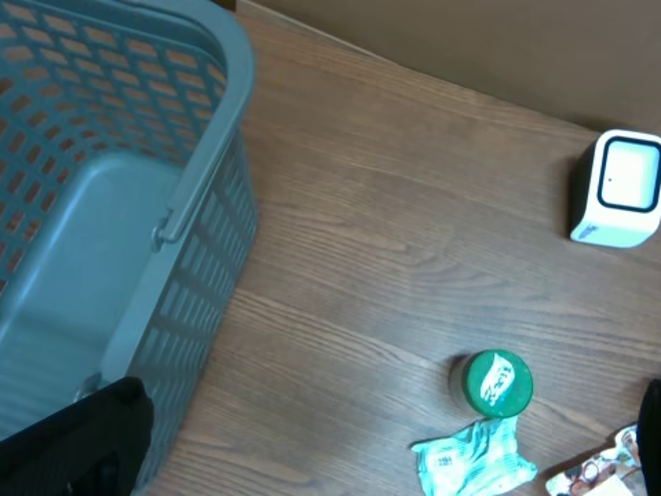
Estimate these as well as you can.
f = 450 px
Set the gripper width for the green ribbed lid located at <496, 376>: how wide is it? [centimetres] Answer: 6.8 cm.
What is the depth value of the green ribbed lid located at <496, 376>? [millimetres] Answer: 435 mm.
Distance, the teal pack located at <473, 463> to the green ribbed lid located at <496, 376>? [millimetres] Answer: 107 mm.
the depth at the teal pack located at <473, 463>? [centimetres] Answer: 46.7 cm.
